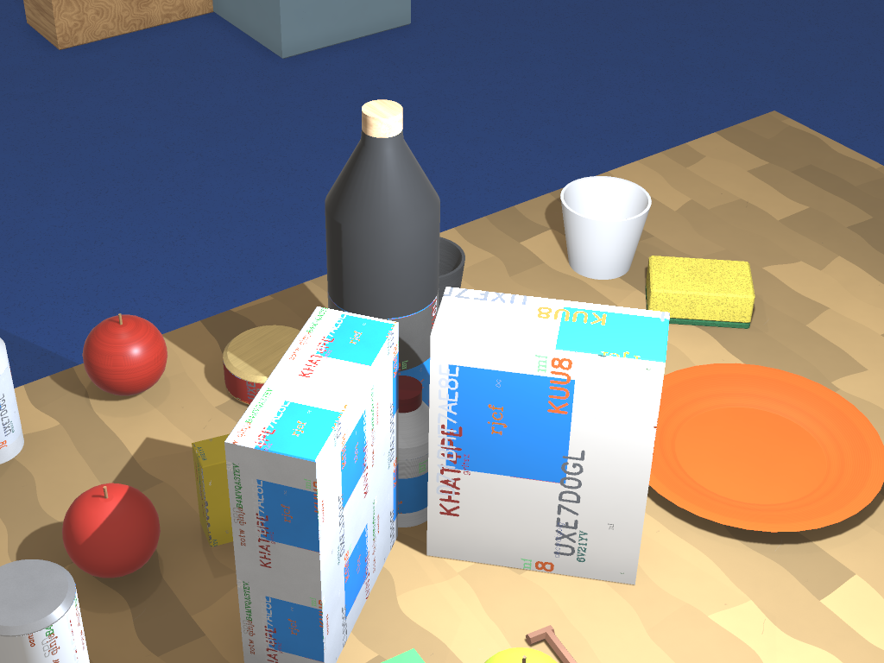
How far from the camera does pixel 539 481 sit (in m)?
1.039

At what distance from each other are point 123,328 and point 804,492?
590 millimetres

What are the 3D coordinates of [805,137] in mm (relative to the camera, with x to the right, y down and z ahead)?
(431, -229, 1686)

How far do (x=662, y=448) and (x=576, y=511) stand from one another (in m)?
0.178

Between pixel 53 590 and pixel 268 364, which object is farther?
pixel 268 364

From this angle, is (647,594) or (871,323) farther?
(871,323)

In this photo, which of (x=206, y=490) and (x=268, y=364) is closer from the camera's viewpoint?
(x=206, y=490)

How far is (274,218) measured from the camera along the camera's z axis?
2713 mm

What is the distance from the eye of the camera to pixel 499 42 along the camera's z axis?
11.138ft

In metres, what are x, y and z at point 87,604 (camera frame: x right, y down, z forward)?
(-0.263, 0.202, 1.055)

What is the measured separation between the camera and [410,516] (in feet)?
3.685

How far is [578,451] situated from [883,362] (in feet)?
1.444

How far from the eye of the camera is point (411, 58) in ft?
10.873

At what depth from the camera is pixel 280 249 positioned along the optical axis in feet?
8.607

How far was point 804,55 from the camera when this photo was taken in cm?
336.8

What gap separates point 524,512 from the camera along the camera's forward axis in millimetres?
1059

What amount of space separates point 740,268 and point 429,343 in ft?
1.293
